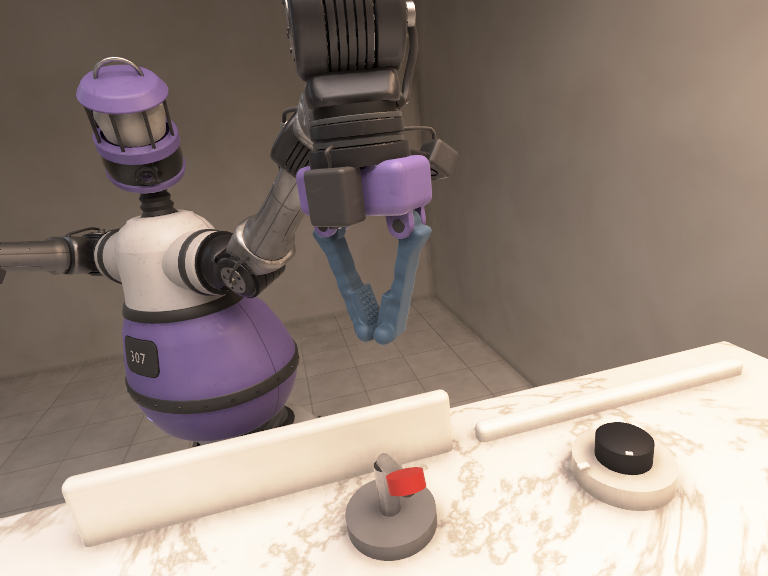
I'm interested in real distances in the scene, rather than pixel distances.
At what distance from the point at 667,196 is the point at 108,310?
3.324 metres

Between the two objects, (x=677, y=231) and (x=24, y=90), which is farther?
(x=24, y=90)

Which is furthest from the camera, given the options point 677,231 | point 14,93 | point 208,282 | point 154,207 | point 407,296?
point 14,93

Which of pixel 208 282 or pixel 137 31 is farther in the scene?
pixel 137 31

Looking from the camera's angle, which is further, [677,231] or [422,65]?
[422,65]

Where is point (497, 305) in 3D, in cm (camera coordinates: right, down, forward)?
(64.4, 9.9, 261.9)

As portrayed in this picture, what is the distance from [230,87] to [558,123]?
215.0 cm

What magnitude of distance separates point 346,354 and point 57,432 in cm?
162.0

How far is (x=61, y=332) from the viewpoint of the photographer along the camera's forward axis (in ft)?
10.372

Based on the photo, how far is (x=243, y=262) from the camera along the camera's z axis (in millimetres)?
798

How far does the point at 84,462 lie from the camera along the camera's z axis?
86.26 inches

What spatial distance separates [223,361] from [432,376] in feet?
5.843

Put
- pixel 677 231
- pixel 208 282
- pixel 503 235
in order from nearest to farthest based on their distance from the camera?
pixel 208 282, pixel 677 231, pixel 503 235

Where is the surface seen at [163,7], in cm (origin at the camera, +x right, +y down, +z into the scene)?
(-132.2, -168.2, 276.9)

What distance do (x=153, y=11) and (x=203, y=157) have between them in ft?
2.833

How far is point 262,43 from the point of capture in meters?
2.947

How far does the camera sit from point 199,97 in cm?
295.1

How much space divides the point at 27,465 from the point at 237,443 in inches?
91.44

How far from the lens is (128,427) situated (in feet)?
7.989

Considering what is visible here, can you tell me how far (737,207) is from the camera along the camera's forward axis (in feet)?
3.774

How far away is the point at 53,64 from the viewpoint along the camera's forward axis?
2.722 meters

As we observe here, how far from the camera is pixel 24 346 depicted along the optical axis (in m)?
3.131

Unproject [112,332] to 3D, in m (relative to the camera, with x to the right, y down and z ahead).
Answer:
(-1.906, 0.312, 3.241)
